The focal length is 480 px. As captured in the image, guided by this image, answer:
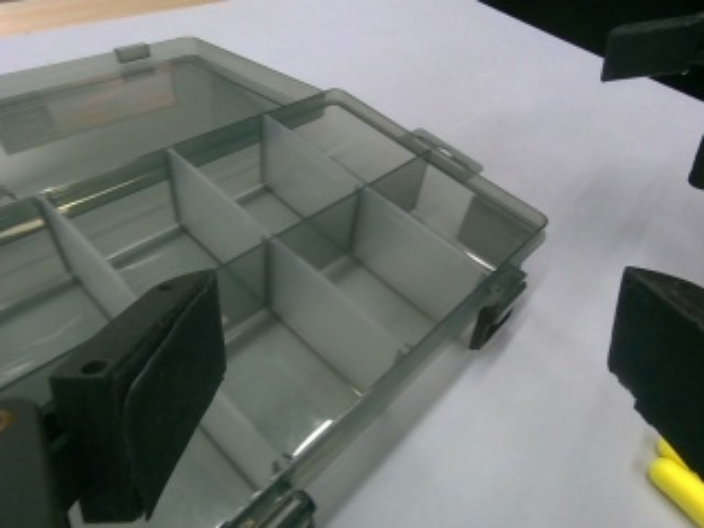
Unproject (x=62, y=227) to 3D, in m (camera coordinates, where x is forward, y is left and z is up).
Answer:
(0.164, 0.097, 0.012)

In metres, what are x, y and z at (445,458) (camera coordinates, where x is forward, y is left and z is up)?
(0.167, -0.033, -0.069)

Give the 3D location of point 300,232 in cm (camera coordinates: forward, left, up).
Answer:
(18.2, 1.9, 1.2)

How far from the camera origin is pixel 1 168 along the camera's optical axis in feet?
0.76

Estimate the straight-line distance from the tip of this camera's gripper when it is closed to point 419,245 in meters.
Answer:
0.08

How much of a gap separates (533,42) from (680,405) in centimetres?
46.4

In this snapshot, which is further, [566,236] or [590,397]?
[566,236]

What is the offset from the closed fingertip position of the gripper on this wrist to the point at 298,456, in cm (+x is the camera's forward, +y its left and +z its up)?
(0.4, 2.7, -4.0)

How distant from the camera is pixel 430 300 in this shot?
0.662ft

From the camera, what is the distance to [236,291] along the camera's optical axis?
0.573 feet

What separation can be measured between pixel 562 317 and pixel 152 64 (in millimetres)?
286

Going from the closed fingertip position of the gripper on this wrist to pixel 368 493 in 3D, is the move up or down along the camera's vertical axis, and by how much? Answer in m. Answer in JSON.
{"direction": "down", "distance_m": 0.068}

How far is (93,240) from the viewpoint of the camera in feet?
0.69

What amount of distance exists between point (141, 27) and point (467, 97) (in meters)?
0.24

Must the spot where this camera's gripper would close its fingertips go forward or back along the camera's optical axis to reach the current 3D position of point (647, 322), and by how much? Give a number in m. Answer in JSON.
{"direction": "back", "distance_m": 0.030}

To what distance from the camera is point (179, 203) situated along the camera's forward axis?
8.33 inches

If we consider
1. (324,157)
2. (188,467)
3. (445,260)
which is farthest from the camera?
(324,157)

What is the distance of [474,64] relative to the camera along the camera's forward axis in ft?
1.30

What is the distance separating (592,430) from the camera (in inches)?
7.20

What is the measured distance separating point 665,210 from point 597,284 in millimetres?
101

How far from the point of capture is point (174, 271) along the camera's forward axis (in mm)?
206

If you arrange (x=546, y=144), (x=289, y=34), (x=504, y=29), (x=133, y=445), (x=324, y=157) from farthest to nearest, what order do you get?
(x=504, y=29)
(x=289, y=34)
(x=546, y=144)
(x=324, y=157)
(x=133, y=445)

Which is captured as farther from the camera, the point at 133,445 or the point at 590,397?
the point at 590,397

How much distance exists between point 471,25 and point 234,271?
40.6cm

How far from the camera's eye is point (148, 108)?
11.03 inches

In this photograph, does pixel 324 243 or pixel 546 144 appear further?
pixel 546 144

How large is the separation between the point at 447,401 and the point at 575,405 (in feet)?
0.18
